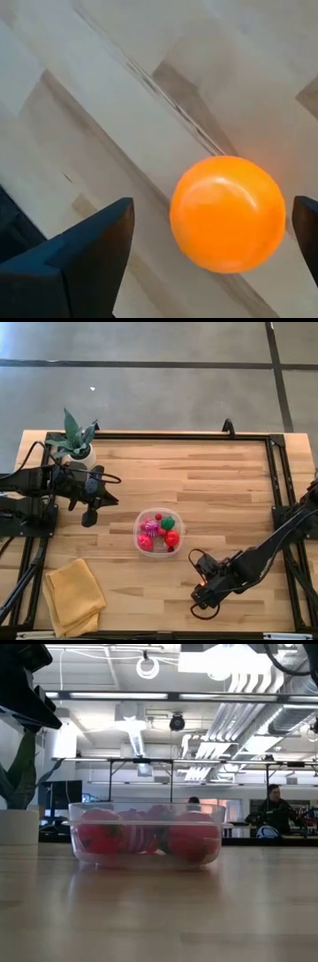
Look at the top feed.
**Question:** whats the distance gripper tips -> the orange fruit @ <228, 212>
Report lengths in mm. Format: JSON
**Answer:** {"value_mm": 6}

